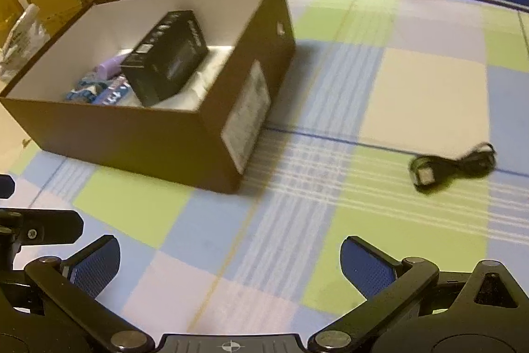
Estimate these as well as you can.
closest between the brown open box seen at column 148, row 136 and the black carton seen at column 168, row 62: the brown open box
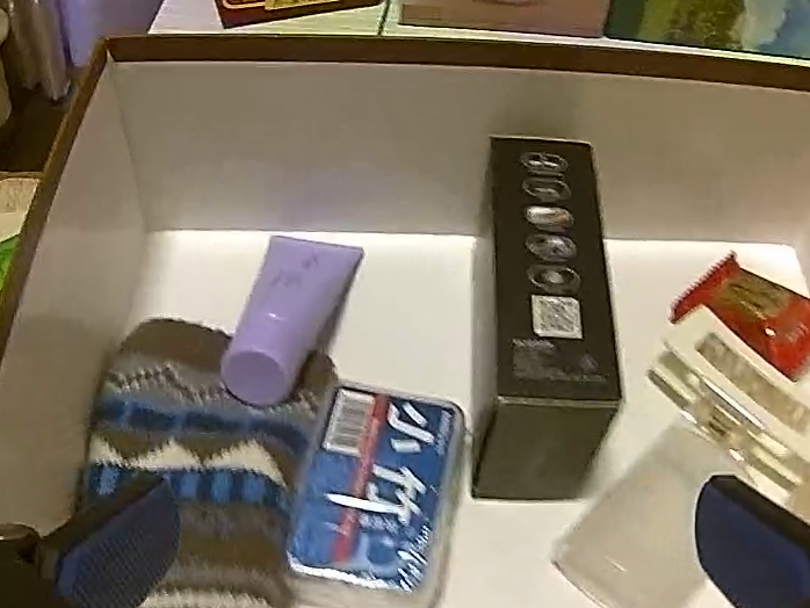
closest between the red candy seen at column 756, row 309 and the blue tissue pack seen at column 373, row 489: the blue tissue pack
